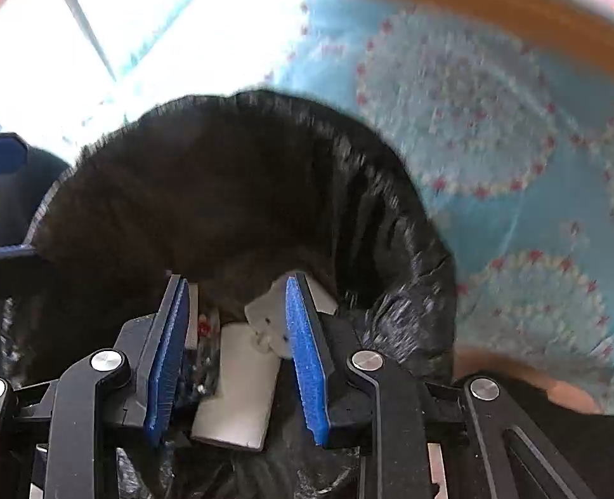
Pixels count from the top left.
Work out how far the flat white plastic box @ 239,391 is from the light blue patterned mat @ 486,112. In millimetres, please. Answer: about 337 millimetres
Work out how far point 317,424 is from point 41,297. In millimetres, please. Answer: about 210 millimetres
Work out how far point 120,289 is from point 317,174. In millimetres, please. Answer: about 175 millimetres
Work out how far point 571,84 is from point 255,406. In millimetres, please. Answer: about 454 millimetres
